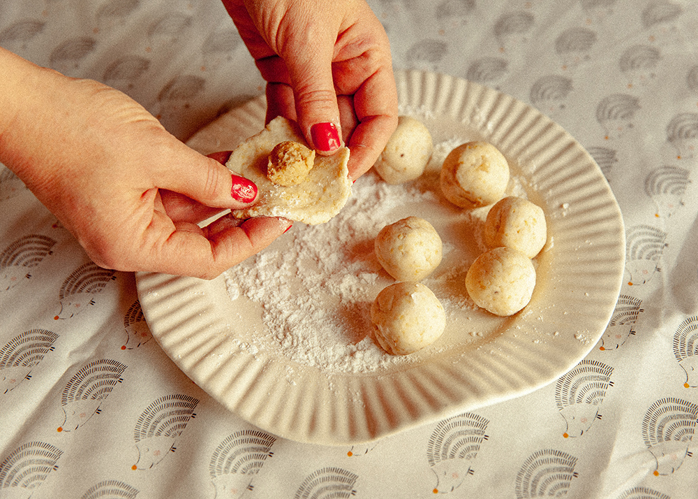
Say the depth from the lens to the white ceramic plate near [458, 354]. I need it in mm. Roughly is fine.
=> Estimated at 366 mm.
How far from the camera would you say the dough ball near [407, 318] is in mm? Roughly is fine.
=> Approximately 352 mm.
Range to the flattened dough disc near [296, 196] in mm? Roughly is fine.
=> It's 381 mm away.
